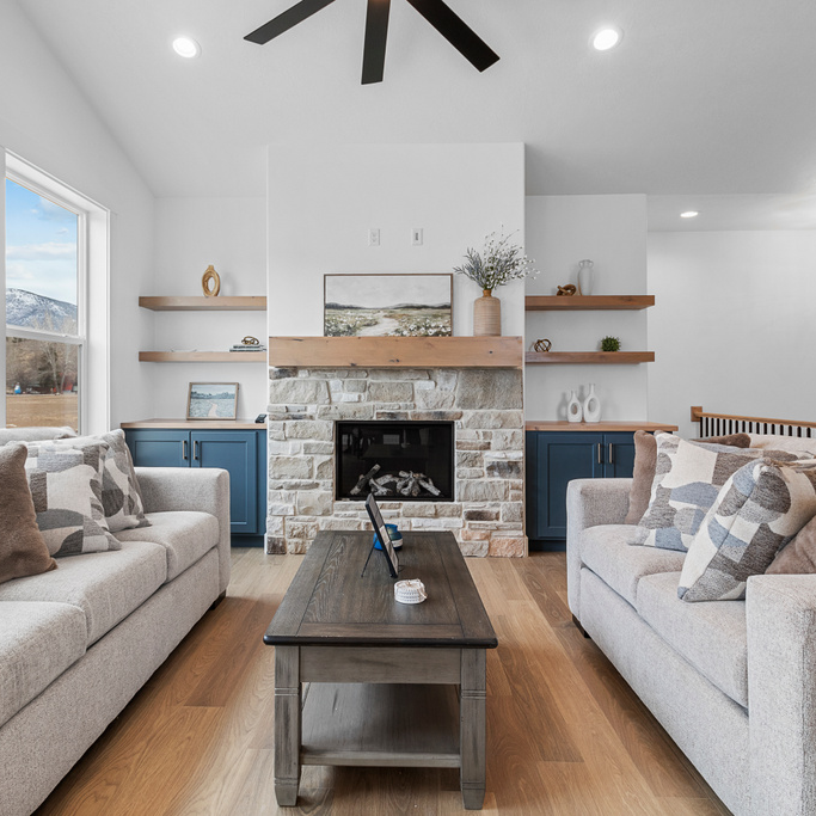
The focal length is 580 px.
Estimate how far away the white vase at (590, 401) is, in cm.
443.8
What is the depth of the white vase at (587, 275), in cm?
447.7
